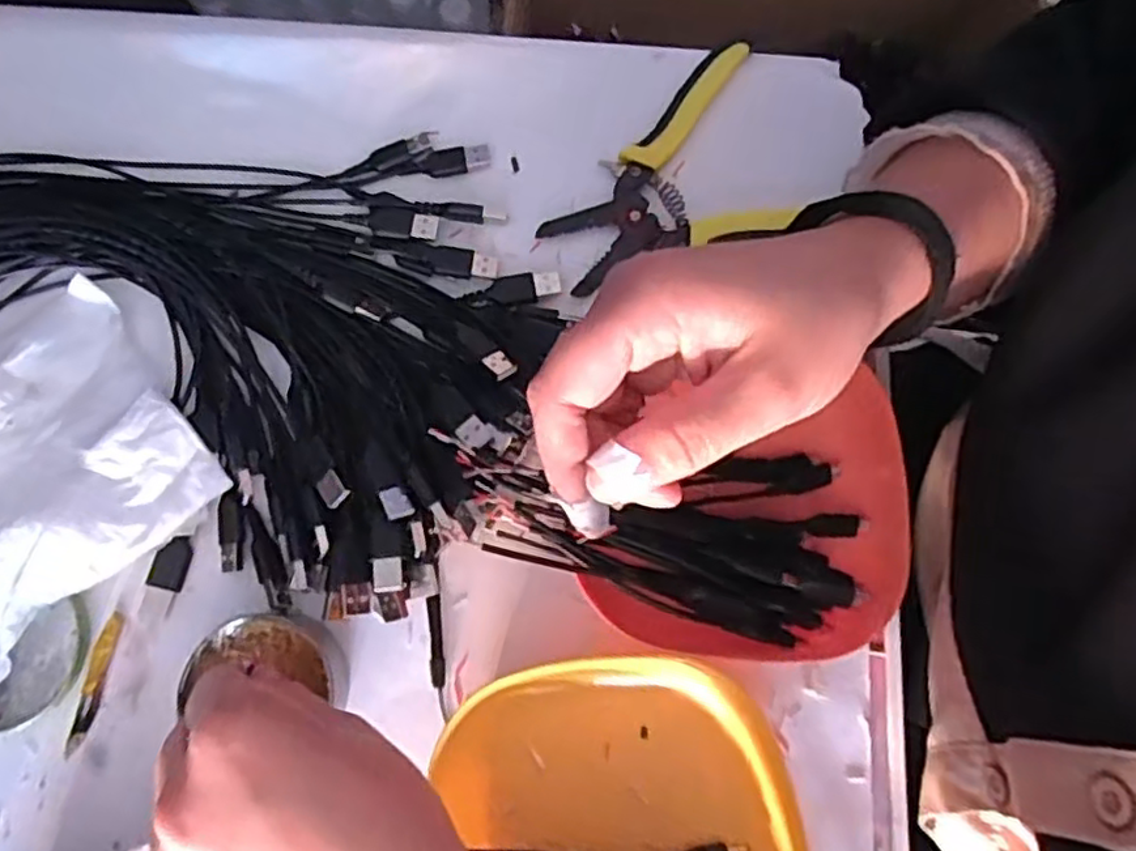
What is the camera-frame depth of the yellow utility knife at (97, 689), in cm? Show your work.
Edge pixels: (115, 610), (73, 750)
Real size across the line of sight ≈ 6.5 cm
Size in pixels = sqrt((115 - 73)^2 + (750 - 610)^2) = 146 px
Focal length ≈ 790 px
Distance = focal length * real size / size in pixels = 790 * 6.5 / 146 = 35.2 cm
